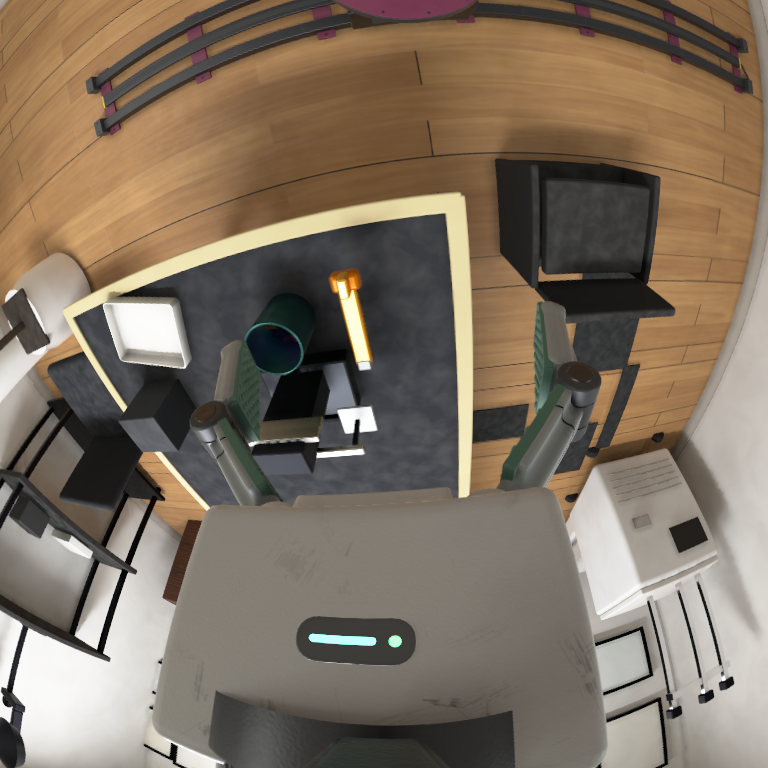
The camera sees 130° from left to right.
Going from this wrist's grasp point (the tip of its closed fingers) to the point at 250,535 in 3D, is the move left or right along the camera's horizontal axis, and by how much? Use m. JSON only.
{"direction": "left", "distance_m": 0.029}

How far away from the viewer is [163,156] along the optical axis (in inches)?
34.74

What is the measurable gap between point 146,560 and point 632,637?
4326mm

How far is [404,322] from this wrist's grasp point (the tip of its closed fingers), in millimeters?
400

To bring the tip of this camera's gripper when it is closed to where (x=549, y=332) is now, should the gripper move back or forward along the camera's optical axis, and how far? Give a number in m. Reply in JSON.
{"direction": "back", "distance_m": 0.038}

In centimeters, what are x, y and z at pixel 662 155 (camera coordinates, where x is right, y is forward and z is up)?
(110.3, 79.5, 90.5)

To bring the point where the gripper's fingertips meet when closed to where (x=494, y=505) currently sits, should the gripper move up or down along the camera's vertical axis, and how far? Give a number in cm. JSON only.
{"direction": "down", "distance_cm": 4.4}

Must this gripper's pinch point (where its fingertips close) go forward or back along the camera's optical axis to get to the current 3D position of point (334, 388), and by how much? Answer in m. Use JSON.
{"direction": "forward", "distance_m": 0.430}

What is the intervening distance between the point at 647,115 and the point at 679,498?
1.991 meters

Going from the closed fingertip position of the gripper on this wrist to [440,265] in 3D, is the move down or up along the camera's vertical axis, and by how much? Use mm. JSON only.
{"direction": "up", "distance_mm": 157}

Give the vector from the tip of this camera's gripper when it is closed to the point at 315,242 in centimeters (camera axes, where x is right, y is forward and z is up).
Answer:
(-10.3, 30.6, 18.7)

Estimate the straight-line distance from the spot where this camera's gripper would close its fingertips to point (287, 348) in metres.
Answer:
0.424

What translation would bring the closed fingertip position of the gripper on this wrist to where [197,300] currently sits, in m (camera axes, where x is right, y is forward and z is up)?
(-0.329, 0.363, 0.125)

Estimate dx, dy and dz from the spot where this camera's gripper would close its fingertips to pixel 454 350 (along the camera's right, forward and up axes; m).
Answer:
(0.120, 0.423, 0.037)

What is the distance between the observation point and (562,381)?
9.8 centimetres

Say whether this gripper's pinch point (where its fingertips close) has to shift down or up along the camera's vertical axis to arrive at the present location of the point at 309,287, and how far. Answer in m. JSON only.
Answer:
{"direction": "up", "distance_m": 0.131}

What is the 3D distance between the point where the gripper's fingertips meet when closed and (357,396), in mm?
466

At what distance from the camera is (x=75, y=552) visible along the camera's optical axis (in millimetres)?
1482

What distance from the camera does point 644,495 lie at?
1.498 meters

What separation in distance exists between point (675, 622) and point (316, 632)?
3.347 m
